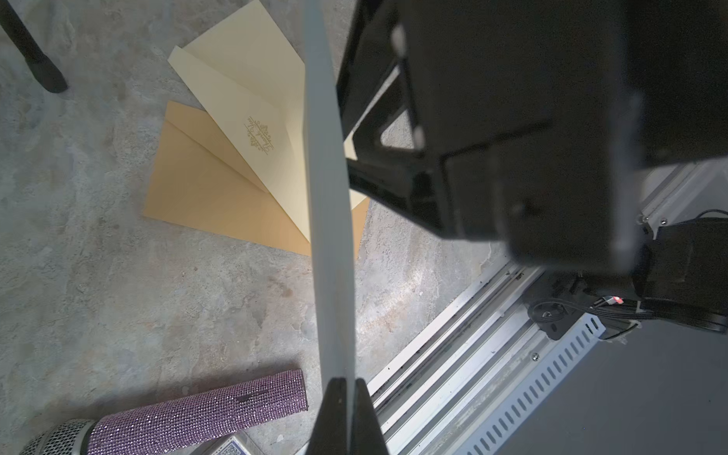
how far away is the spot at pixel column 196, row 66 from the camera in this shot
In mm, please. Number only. 253
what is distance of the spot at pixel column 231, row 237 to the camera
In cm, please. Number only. 25.6
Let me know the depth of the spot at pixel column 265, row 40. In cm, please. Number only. 26.8
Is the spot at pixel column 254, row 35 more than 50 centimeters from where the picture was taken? nope
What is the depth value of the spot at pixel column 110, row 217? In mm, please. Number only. 231
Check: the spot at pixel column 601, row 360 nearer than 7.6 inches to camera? nope
